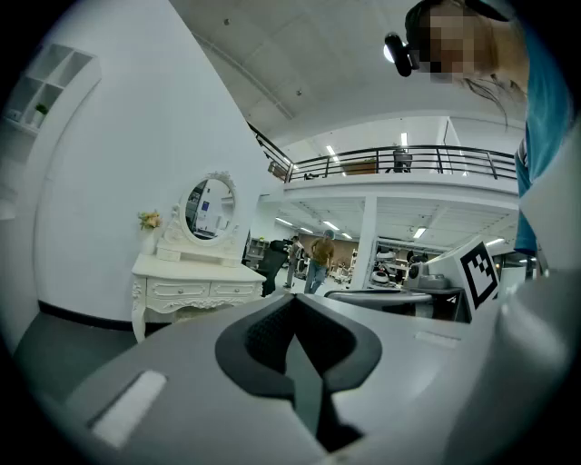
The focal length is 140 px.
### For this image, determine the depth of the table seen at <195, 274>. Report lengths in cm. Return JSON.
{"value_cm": 75}

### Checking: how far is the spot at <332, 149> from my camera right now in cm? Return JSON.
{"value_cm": 458}

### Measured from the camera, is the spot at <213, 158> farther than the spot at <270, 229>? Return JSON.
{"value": false}

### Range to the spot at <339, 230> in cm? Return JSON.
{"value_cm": 555}

